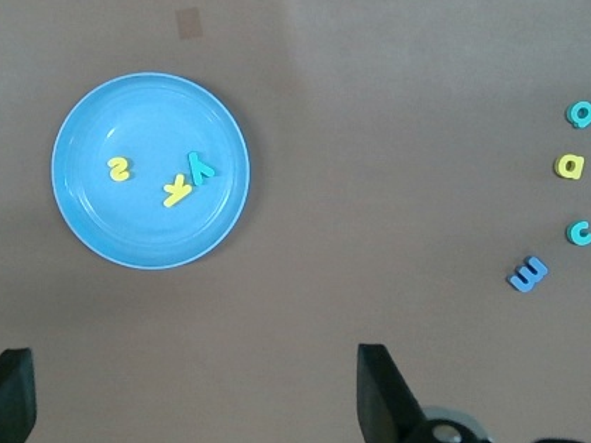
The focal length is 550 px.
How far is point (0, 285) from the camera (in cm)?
57.9
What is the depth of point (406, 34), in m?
0.556
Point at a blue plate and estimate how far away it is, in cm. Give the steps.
Pixel: (141, 130)
Edge pixels: (52, 171), (248, 171)
Size in pixels = 248 - 52 = 196 px
Physical size: about 19.6 cm
Distance from the camera = focal length * physical size / size in pixels = 550 * 19.6 / 196 = 55.0 cm
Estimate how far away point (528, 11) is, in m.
0.553
